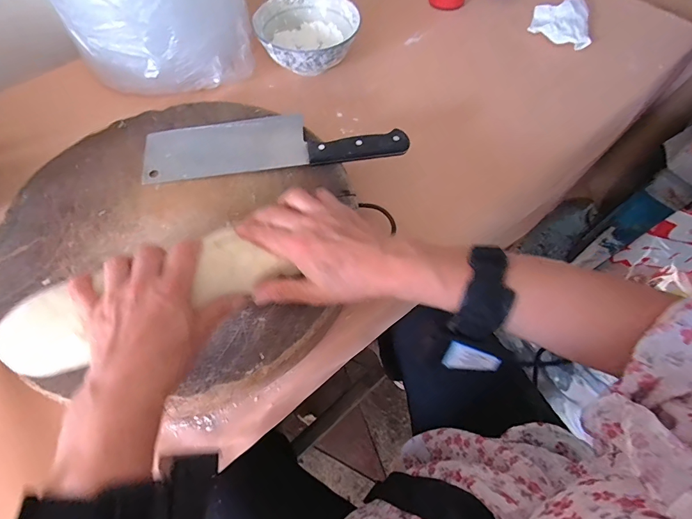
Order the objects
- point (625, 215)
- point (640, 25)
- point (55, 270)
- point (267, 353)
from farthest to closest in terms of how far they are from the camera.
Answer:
point (625, 215), point (640, 25), point (55, 270), point (267, 353)

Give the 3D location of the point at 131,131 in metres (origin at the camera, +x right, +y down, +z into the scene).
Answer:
(-0.253, -0.151, 0.446)

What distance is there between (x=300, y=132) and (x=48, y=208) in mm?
276

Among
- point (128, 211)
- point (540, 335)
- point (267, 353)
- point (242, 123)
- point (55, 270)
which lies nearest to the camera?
point (540, 335)

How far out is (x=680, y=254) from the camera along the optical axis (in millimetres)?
593

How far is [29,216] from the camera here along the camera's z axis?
15.24 inches

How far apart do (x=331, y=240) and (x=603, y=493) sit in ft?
0.762

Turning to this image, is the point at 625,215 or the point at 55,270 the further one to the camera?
the point at 625,215

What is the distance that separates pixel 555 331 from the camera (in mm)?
277

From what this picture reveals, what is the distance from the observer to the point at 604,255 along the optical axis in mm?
870

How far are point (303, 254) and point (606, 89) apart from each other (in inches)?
25.17

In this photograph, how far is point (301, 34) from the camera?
1.902 ft

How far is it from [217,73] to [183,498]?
51.0 cm

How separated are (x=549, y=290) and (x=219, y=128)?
1.249ft

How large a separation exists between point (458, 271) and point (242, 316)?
0.621 feet

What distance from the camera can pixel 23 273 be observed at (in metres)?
0.356

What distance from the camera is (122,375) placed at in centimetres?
23.6

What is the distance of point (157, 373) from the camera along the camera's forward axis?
245 mm

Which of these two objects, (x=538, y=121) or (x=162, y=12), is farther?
(x=538, y=121)

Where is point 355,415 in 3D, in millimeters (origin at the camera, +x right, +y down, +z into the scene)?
(25, 406, 996)

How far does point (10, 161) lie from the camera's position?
0.482 metres

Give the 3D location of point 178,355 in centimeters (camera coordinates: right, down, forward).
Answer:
(-11.4, 6.5, 25.9)

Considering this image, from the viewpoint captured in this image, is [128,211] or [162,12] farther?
[162,12]
